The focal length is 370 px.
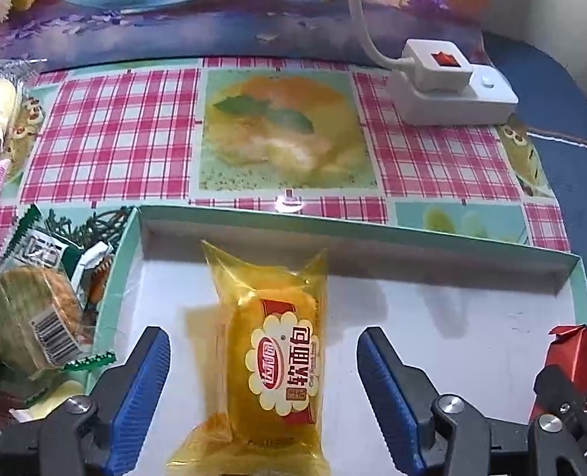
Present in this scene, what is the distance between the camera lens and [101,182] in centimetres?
21.1

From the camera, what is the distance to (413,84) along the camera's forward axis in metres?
0.240

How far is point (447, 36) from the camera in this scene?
261 mm

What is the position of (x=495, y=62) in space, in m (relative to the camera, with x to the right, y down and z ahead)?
(0.229, -0.193, 0.327)

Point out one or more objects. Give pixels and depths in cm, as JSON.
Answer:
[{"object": "yellow soft-bread packet", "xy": [272, 366], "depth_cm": 13.7}, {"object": "green-rimmed box", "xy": [381, 236], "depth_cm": 19.3}]

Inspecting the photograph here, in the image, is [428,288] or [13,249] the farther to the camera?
[428,288]

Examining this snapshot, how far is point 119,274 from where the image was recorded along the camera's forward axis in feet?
0.540

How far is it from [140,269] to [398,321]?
14.7 centimetres

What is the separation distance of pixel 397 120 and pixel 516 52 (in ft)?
0.856

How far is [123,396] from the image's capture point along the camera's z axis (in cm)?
7.5

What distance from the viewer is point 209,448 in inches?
5.16

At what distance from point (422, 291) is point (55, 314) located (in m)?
0.193

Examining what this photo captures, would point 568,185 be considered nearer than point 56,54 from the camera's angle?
No

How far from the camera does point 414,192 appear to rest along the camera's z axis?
234mm

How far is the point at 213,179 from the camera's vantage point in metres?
0.221

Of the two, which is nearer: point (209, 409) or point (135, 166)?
point (209, 409)

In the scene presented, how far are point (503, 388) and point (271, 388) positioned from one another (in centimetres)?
15.2

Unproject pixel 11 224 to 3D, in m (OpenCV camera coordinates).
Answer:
(-0.188, -0.010, 0.191)
